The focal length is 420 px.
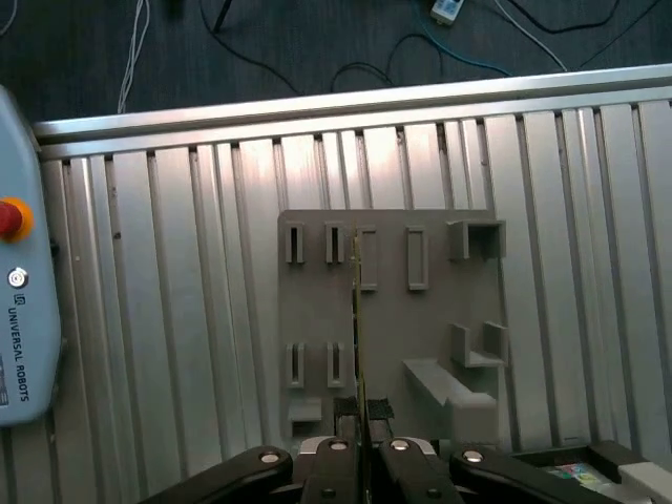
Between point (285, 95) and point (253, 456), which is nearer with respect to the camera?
point (253, 456)

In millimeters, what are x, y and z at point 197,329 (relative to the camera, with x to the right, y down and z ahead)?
(-128, 67, 390)

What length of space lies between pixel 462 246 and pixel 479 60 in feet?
3.71

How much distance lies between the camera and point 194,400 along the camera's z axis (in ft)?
1.28

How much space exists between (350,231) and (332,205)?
3.5 cm

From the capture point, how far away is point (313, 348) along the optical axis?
387 mm

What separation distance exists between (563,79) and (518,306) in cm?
22.7

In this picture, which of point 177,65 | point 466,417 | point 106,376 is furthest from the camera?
point 177,65

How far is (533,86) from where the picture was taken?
40.3cm

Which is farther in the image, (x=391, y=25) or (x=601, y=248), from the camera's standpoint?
(x=391, y=25)

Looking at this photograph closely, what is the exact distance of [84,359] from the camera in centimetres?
38.6

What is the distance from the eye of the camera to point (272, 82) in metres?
1.23

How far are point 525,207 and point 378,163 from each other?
15.0 cm

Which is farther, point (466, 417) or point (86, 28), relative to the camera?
point (86, 28)

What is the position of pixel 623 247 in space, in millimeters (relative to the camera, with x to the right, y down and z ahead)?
(286, -11, 407)

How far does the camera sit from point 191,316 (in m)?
0.39

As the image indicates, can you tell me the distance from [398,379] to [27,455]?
0.35 metres

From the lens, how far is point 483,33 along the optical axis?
1.26 metres

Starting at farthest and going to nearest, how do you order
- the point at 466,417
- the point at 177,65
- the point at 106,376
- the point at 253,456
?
the point at 177,65
the point at 106,376
the point at 466,417
the point at 253,456

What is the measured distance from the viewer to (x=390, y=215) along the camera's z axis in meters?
0.39

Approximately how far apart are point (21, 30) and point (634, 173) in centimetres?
159.1

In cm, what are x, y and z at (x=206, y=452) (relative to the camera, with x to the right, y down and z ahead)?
(-12.0, 18.2, 38.8)

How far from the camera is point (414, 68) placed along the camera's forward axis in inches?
49.16
